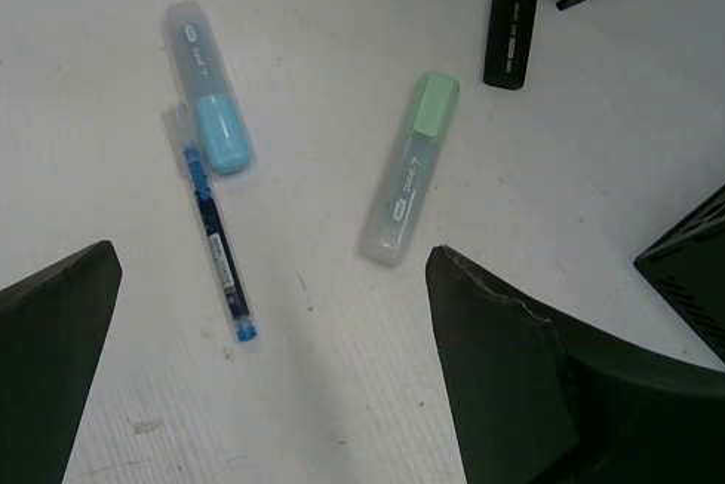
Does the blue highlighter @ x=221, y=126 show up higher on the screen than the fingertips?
yes

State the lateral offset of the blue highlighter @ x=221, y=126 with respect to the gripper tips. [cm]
3.6 cm left

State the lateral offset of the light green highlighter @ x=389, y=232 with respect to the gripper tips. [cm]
5.5 cm right

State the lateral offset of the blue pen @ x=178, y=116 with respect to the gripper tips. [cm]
6.4 cm left

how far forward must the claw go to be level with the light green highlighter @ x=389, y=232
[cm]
9.7 cm

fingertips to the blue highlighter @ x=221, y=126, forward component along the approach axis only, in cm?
15.2 cm

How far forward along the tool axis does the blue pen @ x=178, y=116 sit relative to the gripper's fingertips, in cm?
17.3 cm

